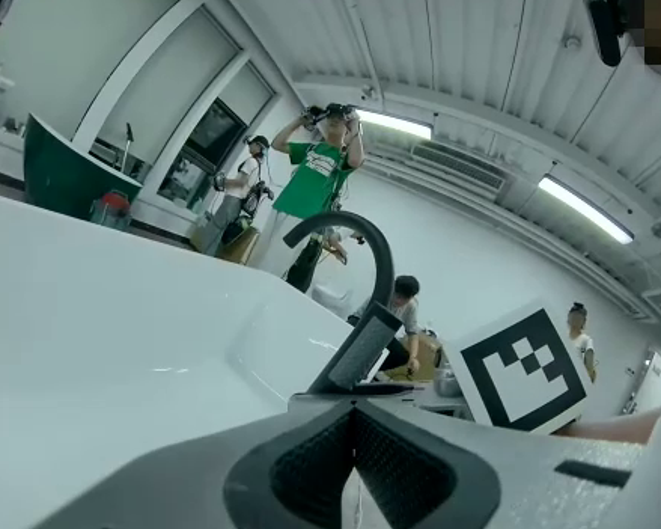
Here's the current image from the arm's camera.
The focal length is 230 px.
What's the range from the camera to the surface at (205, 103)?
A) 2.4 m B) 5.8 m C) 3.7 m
A

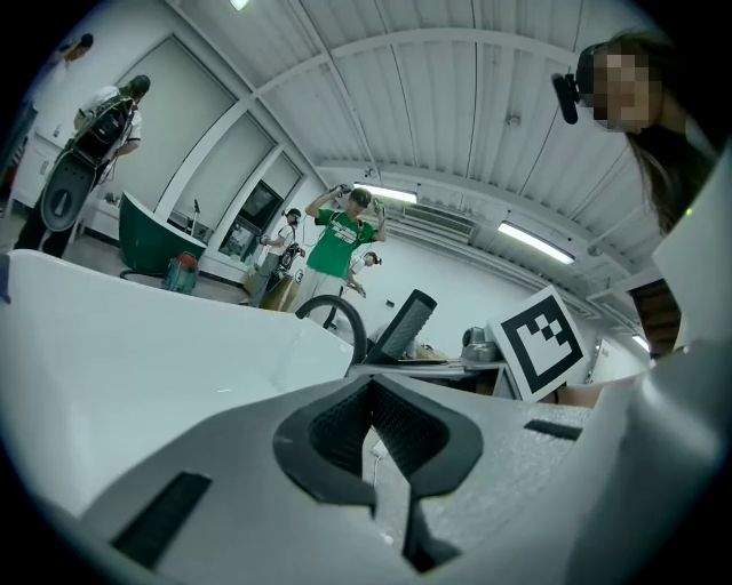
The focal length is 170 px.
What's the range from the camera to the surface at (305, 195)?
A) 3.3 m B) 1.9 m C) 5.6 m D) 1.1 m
A

